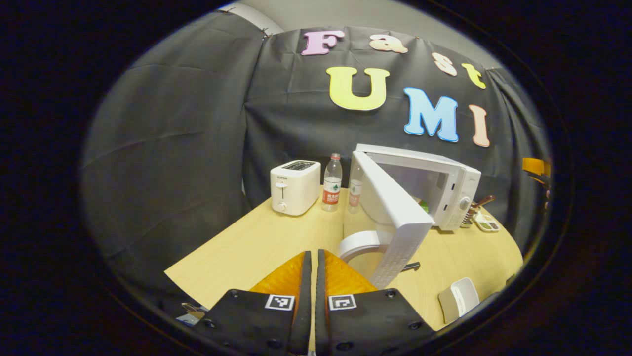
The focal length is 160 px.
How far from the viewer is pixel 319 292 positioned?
7.1 centimetres

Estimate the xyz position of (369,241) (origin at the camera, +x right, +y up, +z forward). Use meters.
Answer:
(0.062, -0.079, 0.164)

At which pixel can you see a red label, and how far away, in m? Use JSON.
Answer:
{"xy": [331, 197], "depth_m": 0.585}

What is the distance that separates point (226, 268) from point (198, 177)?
1.719 feet

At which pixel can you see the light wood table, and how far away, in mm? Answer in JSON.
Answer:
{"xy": [256, 247], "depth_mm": 374}

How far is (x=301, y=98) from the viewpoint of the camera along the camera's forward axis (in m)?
0.737

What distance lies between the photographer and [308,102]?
0.736m

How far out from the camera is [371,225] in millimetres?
193

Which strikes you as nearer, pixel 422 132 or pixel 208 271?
pixel 208 271

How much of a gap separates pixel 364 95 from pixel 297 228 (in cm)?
77.1

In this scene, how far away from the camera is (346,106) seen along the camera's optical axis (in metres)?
0.711

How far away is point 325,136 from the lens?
2.548 ft

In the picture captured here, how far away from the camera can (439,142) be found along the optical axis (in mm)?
652

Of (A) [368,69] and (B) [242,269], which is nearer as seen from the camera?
(B) [242,269]

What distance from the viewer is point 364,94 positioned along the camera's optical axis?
2.240ft

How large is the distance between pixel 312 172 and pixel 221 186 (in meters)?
0.515

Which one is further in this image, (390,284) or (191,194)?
(191,194)

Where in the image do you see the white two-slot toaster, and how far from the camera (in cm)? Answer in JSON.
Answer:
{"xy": [295, 187], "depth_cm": 50.3}

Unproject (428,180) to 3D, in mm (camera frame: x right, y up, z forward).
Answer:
(426, 2, 486)

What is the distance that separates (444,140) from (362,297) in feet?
3.166

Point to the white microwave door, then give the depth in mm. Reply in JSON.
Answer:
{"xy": [390, 217], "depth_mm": 133}
